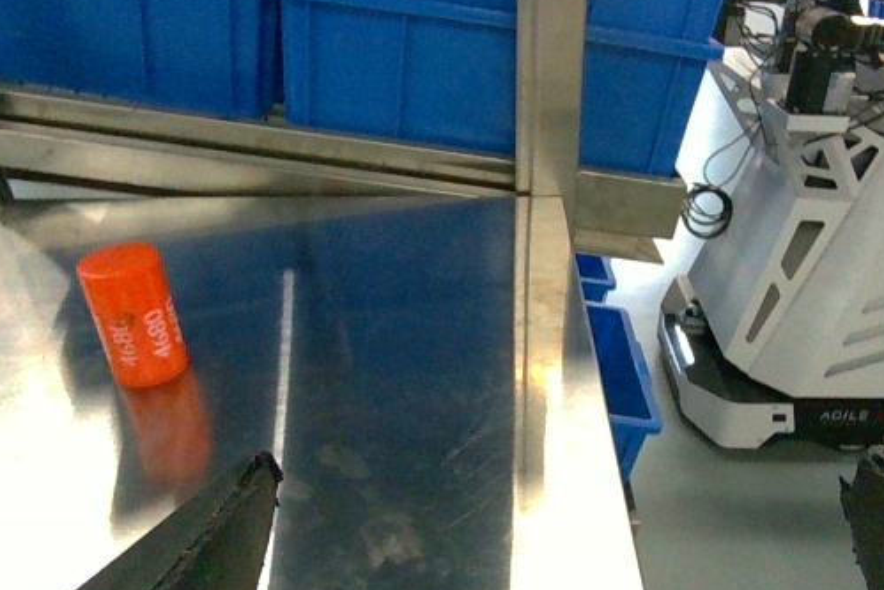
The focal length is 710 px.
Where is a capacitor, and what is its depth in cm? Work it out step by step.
Pixel: (135, 316)
Endpoints: (113, 244), (154, 387)
Apparent size = √((154 − 113)² + (387 − 244)²) = 149 px
Actual size ≈ 9.4 cm
Depth = focal length × actual size ÷ apparent size = 710 × 9.4 ÷ 149 = 44.8 cm
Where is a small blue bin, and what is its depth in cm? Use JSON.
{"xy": [622, 387], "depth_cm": 120.2}
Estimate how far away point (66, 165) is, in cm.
74.1
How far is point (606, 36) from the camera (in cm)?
73.6
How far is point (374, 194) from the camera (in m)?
0.761
